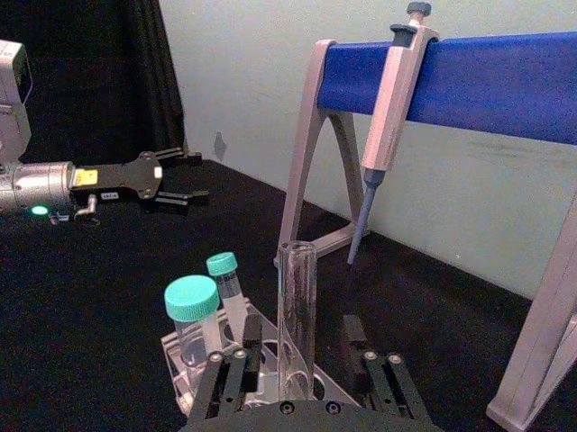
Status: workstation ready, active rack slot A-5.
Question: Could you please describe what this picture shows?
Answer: A gripper's dark fingers are around a clear tube at a rack of lab containers on a black surface, with a pipette hanging from a blue-barred stand and another robotic gripper at the left.

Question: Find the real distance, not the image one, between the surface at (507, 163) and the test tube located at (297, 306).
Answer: About 35.0 cm.

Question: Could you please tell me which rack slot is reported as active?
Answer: Slot A-5.

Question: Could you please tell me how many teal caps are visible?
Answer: There are two teal caps.

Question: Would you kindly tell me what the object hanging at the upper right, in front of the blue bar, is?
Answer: It is a pipette.

